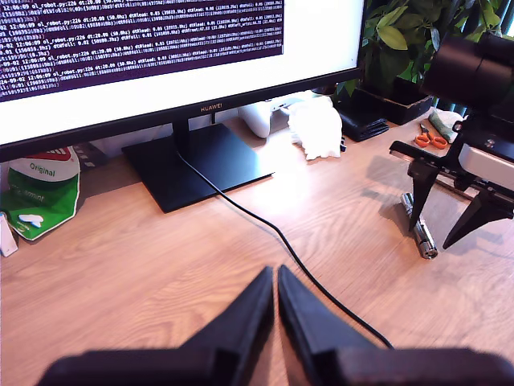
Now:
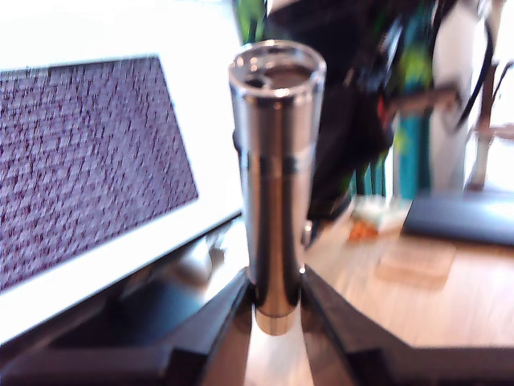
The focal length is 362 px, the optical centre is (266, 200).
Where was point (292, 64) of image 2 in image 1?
moved
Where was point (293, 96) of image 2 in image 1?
moved
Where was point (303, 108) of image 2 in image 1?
moved
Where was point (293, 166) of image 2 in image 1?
moved
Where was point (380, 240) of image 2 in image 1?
hidden
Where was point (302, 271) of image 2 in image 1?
moved
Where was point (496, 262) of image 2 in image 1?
out of view
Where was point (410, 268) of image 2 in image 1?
[446, 203]
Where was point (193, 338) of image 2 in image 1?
on the gripper
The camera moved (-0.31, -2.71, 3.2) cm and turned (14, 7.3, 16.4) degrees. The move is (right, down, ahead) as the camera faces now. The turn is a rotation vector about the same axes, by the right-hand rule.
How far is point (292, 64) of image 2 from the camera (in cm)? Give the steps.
In image 1: it moved, so can't triangulate
Depth by eye ≈ 7.0 cm
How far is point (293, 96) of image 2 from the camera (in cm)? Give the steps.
In image 1: it moved, so can't triangulate
Depth by eye ≈ 6.3 cm
